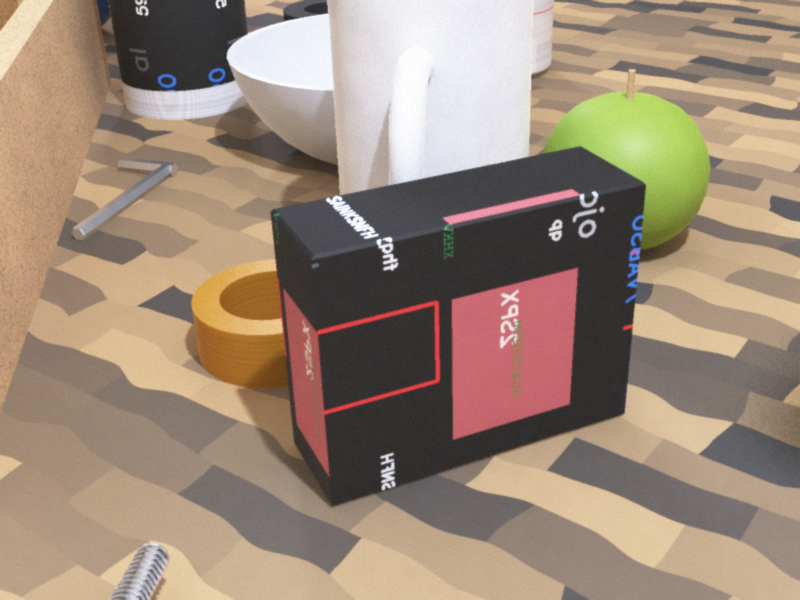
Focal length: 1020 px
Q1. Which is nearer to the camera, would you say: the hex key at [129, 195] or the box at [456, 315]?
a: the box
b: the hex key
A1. a

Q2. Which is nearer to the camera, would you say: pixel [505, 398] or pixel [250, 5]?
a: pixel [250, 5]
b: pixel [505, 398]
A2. b

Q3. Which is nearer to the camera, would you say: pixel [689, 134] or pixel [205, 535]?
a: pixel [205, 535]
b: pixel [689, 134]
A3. a

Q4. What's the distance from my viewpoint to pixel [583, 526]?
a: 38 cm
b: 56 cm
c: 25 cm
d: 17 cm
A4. c

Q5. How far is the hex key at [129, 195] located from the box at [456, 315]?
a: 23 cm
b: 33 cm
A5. a

